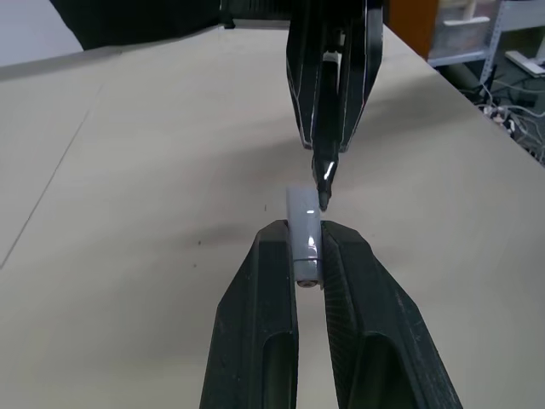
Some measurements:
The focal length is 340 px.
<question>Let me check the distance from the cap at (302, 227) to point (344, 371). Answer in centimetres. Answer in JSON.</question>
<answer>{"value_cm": 3.7}</answer>
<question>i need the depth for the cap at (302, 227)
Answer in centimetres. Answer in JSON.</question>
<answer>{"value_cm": 9.2}</answer>
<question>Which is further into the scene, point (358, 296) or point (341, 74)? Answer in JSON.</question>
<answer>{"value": "point (341, 74)"}</answer>
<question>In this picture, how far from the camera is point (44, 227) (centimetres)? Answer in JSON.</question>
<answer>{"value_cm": 26.0}</answer>
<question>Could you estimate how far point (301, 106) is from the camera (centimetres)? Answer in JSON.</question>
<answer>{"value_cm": 11.5}</answer>
